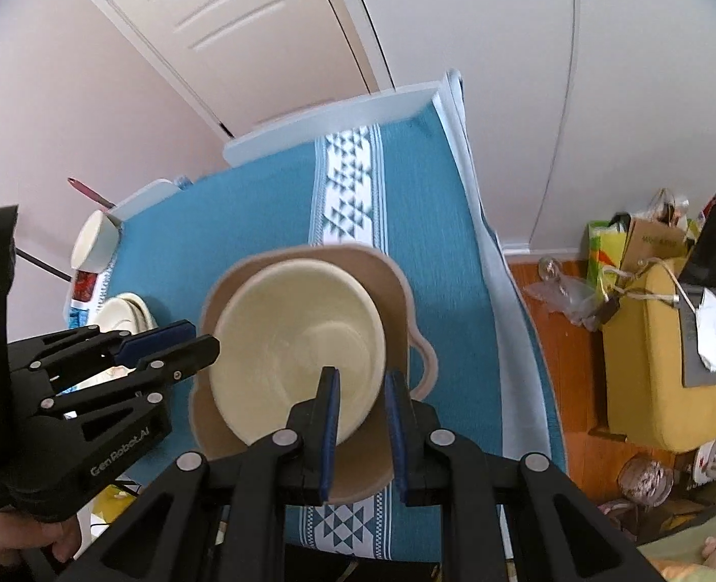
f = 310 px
Find the distance between the surface at (x=149, y=80) and the camera. (Unit: centimetres)
Answer: 91.7 cm
nearer the camera? the surface at (x=515, y=393) or the surface at (x=479, y=339)
Answer: The surface at (x=515, y=393)
I need the depth offset of the surface at (x=216, y=151) relative to the surface at (x=415, y=341), please. (Unit: centimetres)
Answer: 125.3 cm
quick check: the surface at (x=204, y=163) or the surface at (x=322, y=317) closer to cam?
Answer: The surface at (x=322, y=317)
Give the 3D distance separating the surface at (x=415, y=341) and the surface at (x=479, y=339). (Unit: centimetres)
Answer: 7.1 cm
